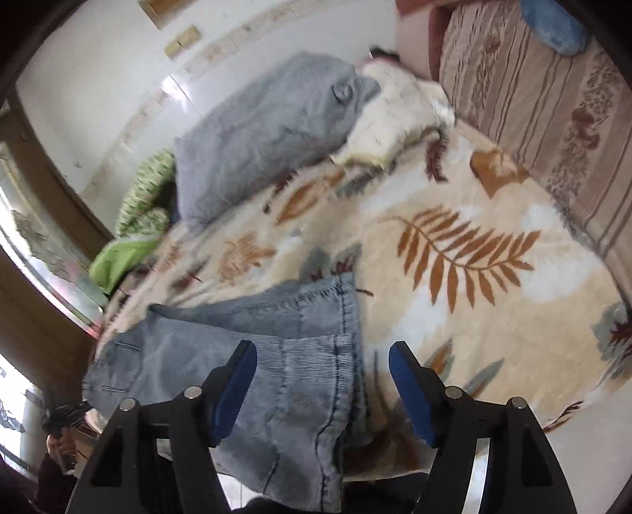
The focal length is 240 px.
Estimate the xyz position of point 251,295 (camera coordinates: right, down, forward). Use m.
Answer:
(-0.095, 0.022, 0.326)

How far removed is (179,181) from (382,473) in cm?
84.1

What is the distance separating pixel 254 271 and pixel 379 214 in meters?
0.200

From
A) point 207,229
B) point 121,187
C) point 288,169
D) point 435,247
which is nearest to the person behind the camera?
point 435,247

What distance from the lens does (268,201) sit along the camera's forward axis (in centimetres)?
52.8

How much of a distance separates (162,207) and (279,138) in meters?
0.591

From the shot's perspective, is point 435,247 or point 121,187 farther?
point 121,187

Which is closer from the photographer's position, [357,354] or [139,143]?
[357,354]

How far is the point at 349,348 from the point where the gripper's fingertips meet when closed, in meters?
0.071

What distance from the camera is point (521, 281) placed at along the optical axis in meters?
0.164

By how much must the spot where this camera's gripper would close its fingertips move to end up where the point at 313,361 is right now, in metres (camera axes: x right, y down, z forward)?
(-0.008, 0.036, 0.078)

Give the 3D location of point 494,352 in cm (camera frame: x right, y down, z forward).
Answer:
(14.0, 5.8, 15.2)

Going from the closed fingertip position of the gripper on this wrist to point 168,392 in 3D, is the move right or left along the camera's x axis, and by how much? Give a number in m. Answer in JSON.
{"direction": "left", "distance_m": 0.217}

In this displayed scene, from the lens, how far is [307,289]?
10.62 inches

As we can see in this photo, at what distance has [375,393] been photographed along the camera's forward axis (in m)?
0.183

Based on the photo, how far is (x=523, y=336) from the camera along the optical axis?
14.2cm

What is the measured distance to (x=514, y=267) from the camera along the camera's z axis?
0.570ft

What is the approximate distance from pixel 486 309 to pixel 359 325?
0.119 metres

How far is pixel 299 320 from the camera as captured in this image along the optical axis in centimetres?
25.1

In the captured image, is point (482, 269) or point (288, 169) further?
point (288, 169)

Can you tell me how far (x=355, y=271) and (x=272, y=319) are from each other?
0.108 meters

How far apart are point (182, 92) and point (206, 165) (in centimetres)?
56.7

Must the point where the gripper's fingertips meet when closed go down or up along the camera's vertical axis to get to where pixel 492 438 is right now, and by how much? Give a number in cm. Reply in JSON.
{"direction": "down", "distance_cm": 1.8}

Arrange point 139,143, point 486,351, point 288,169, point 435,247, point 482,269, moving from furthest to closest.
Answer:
point 139,143 → point 288,169 → point 435,247 → point 482,269 → point 486,351

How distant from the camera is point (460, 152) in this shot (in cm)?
31.4

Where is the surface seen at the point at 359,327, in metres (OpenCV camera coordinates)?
(0.036, 0.045, 0.220)

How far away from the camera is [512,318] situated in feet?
0.510
